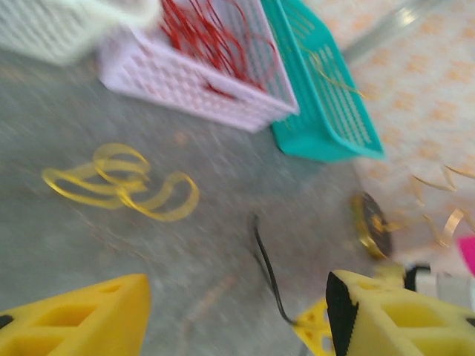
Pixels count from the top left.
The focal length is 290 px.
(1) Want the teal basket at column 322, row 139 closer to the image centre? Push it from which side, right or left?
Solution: right
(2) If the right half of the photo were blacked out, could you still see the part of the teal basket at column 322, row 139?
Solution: no
